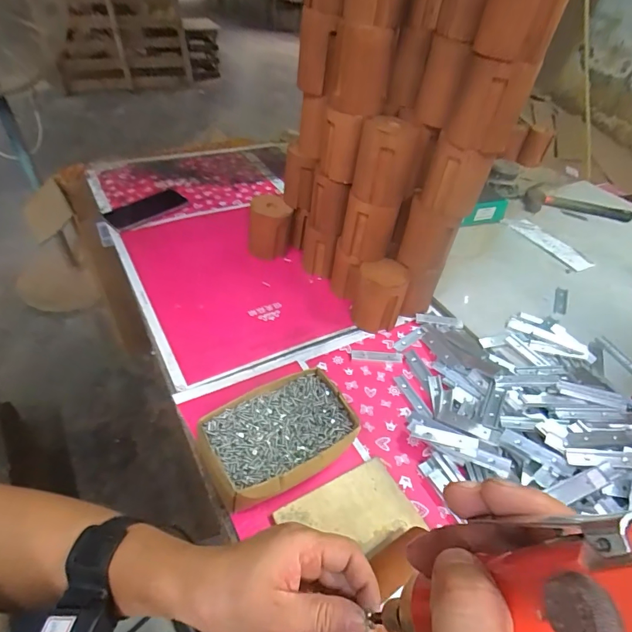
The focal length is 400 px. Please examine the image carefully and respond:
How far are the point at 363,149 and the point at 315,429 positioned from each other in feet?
1.227

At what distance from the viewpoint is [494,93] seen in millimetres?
456

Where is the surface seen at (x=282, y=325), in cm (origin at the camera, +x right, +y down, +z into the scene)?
(-5.4, 1.5, 65.1)

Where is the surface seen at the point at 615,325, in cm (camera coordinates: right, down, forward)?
(51.3, 1.6, 68.8)

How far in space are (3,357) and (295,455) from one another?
4.257ft

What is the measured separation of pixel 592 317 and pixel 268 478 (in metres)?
0.624

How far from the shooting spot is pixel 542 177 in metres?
1.100

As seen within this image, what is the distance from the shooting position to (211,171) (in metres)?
0.959

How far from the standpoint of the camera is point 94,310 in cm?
148.8

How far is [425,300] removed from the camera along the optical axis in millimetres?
674

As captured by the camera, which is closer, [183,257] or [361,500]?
[361,500]

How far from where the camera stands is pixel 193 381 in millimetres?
554

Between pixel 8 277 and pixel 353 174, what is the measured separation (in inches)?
59.93

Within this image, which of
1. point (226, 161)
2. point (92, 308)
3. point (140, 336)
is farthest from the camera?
point (92, 308)

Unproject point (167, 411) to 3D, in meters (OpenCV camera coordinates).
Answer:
(-0.452, 0.291, 1.228)

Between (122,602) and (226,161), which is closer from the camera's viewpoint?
(122,602)

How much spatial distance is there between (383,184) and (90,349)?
123.2cm

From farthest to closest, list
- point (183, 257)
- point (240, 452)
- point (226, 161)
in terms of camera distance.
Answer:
point (226, 161), point (183, 257), point (240, 452)

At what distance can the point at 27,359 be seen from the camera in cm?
131.1

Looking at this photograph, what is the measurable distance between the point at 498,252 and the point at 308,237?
1.336 feet

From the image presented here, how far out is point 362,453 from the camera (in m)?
0.505

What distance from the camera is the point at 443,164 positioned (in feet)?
1.749

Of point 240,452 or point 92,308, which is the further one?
point 92,308
